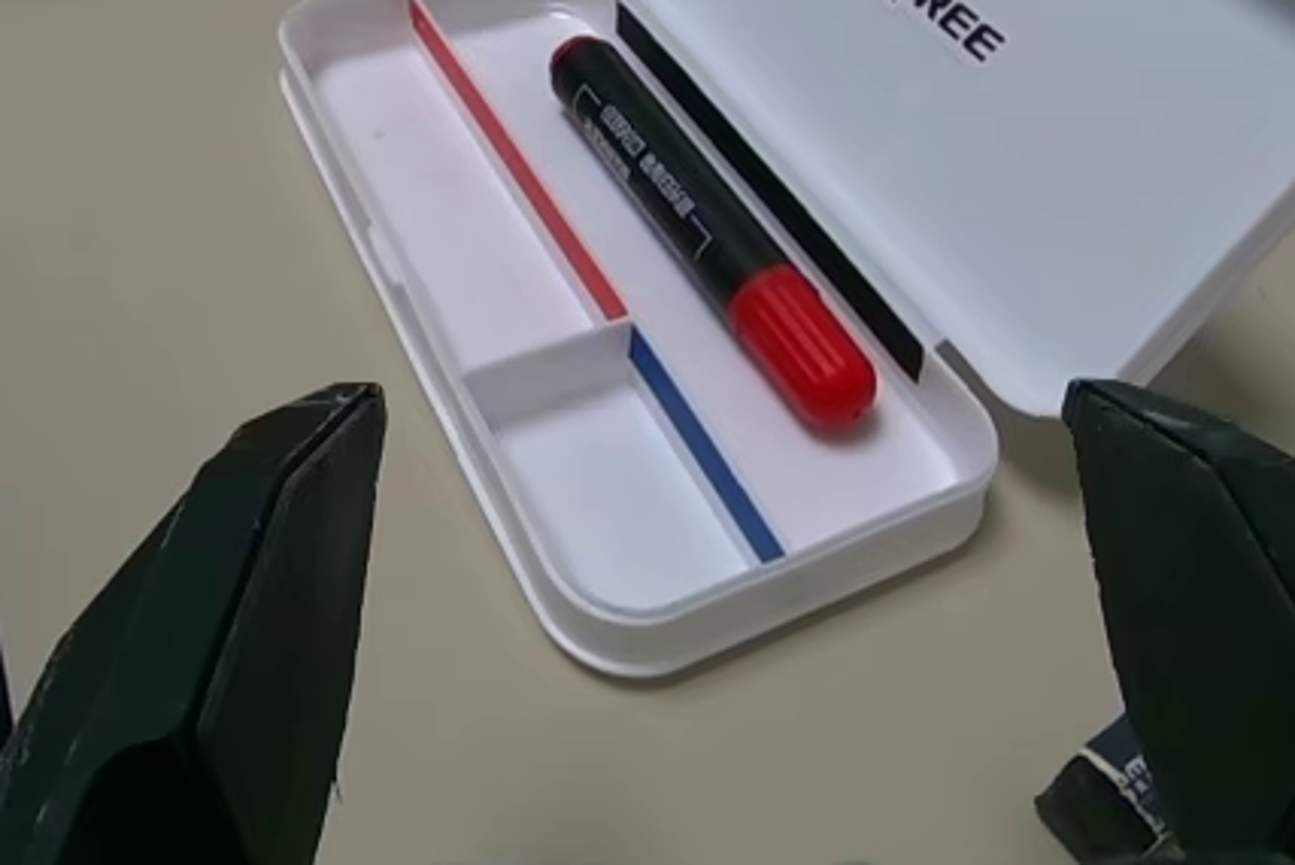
1. The marker at (735,265) — how wide is it in reality?
Roughly 1.7 cm.
